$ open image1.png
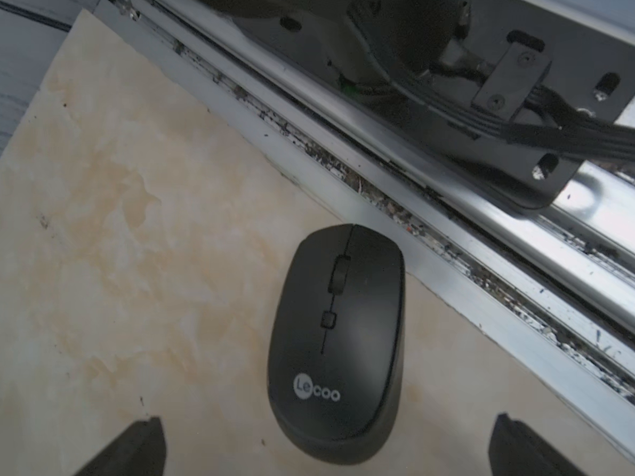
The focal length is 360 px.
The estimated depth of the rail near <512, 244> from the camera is 15.4 centimetres.
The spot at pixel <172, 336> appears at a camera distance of 20.6 centimetres.
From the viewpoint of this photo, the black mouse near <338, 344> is 14.4 centimetres away.
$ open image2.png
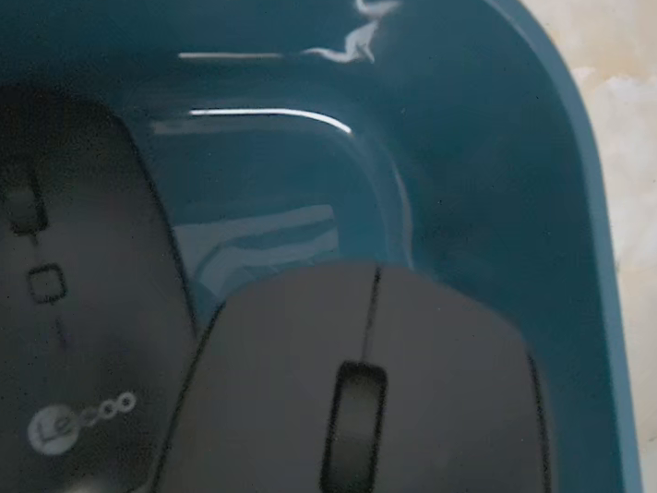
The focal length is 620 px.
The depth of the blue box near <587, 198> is 12.8 centimetres.
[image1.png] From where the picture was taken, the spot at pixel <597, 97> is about 14.1 centimetres away.
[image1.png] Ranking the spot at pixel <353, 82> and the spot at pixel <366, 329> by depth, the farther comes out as the spot at pixel <353, 82>.
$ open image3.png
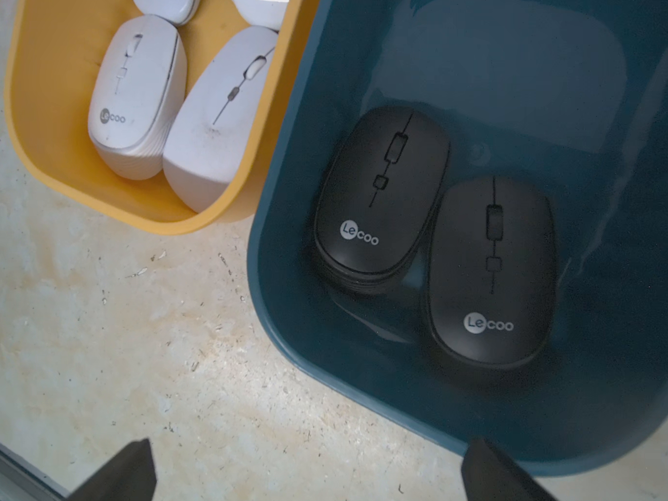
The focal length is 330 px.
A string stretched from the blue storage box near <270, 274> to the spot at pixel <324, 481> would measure 14.1 centimetres.
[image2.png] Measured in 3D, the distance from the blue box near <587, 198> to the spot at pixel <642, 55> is 13.9 centimetres.
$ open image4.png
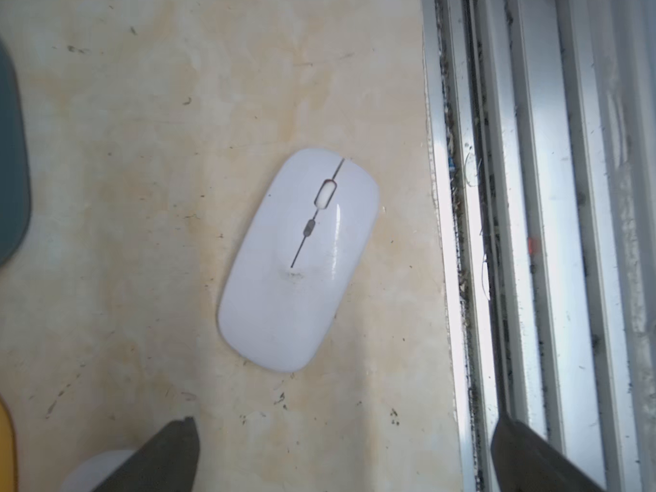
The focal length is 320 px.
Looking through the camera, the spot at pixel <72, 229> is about 17.9 centimetres away.
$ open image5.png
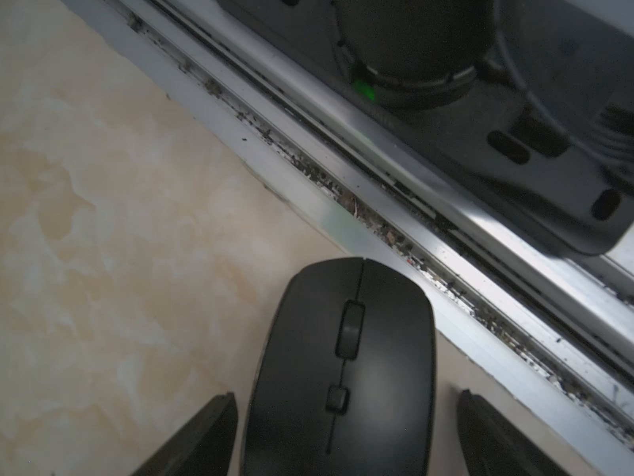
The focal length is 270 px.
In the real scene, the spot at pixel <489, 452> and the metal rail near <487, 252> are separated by 6.2 centimetres, point to point.
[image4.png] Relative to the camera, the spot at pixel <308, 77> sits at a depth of 18.5 centimetres.
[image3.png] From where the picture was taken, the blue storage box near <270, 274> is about 14.9 centimetres away.
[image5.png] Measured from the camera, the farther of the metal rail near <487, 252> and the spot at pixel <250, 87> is the spot at pixel <250, 87>.
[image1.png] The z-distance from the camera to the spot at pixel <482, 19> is 15.5 centimetres.
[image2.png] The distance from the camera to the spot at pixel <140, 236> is 13.0 centimetres.
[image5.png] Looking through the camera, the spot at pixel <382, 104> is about 10.5 centimetres away.
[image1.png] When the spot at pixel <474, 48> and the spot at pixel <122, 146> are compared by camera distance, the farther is the spot at pixel <122, 146>.
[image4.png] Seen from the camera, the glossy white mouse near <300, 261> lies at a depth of 17.4 centimetres.
